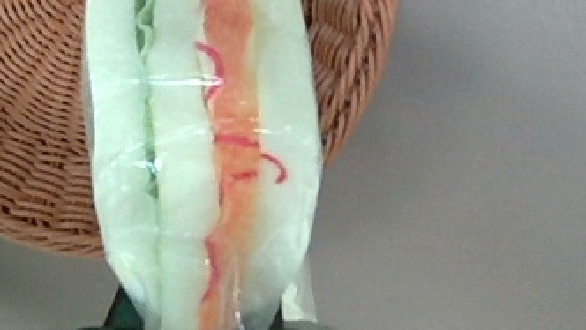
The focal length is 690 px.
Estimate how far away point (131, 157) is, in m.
0.136
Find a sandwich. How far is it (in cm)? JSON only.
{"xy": [200, 112], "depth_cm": 13.8}
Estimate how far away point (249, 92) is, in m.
0.140
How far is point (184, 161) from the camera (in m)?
0.133
